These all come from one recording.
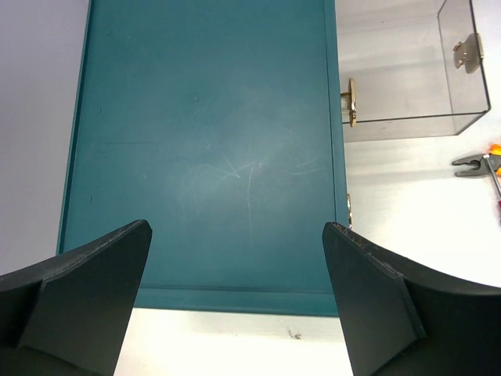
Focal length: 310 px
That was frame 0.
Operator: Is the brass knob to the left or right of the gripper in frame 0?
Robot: right
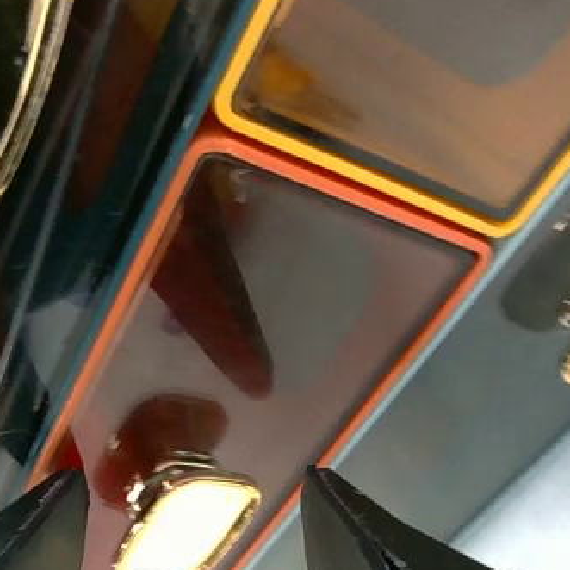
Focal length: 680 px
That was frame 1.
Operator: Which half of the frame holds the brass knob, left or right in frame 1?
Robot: left
